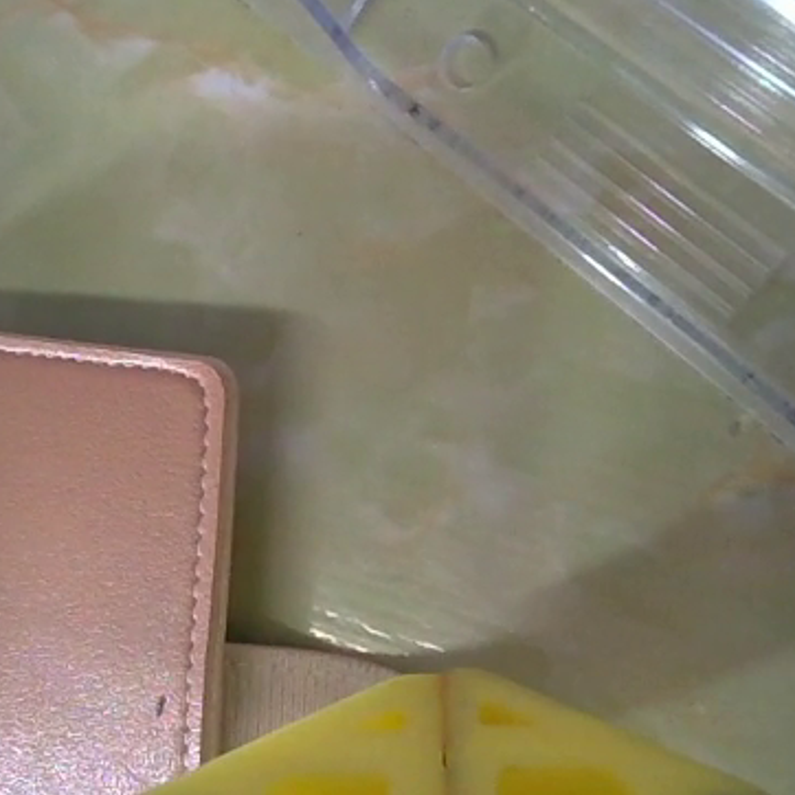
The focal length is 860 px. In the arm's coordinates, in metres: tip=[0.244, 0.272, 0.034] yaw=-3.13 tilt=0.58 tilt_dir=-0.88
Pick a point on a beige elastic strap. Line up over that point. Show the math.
Beige elastic strap: pixel (295, 675)
Spot straight below the gripper: (504, 654)
Gap right in the image ≈ -0.031 m
Gap up in the image ≈ -0.006 m
Image right, in the arm's axes = (cos(yaw), sin(yaw)) = (cos(-3.13), sin(-3.13)) = (-1.000, -0.012)
Image up, in the arm's axes = (-sin(yaw), cos(yaw)) = (0.012, -1.000)
Move = gap right × image right + gap up × image up = -0.031 × (-1.000, -0.012) + (-0.006) × (0.012, -1.000) = (0.031, 0.006) m
Target = tip + move = (0.244, 0.272) + (0.031, 0.006) = (0.275, 0.278) m
Length of the move = √(0.031² + 0.006²) = 0.032 m
Lined up to begin with (within 0.02 m)? 0.032 ≥ 0.02, so no
